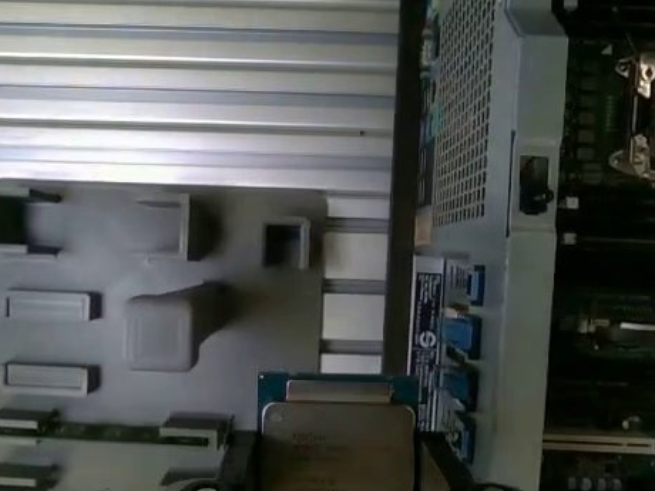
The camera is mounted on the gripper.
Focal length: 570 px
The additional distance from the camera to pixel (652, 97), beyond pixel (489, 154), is 5.2 in.
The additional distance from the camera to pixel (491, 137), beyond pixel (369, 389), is 2.3 in.
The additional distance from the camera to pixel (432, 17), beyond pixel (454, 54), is 2.0 in.
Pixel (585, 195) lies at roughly 13.7 in from the camera.
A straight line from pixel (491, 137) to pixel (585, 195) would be 6.3 in long.
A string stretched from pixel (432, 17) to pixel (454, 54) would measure 2.5 in.
